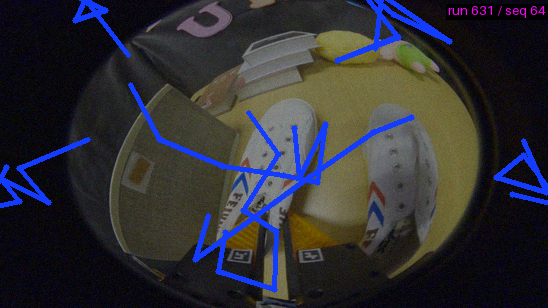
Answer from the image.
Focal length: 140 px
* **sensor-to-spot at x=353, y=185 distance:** 0.149 meters
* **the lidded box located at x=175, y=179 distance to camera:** 0.139 meters
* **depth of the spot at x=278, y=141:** 0.155 meters
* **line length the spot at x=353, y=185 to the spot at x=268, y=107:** 0.233 meters
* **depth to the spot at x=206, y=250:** 0.057 meters
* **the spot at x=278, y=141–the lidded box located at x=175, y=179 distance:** 0.137 meters
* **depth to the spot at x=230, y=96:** 0.334 meters
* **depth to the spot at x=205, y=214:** 0.174 meters
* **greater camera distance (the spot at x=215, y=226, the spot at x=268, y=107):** the spot at x=268, y=107
